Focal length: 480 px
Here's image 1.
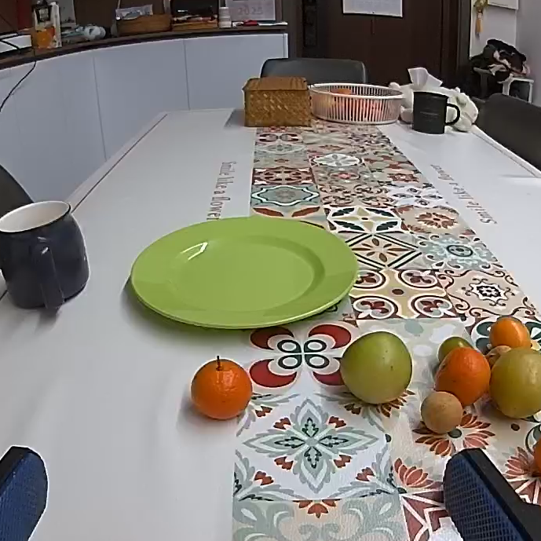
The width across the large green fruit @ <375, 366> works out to 4.9 centimeters.
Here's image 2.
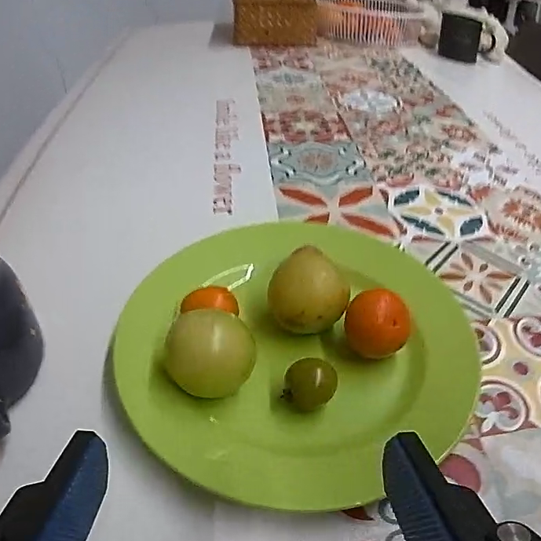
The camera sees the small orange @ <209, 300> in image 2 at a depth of 28.5 centimeters.
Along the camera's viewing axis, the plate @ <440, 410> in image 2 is 24.5 centimeters out.
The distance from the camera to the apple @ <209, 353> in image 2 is 24.7 centimeters.
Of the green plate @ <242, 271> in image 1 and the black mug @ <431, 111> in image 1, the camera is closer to the green plate.
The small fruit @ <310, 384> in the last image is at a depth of 25.1 centimeters.
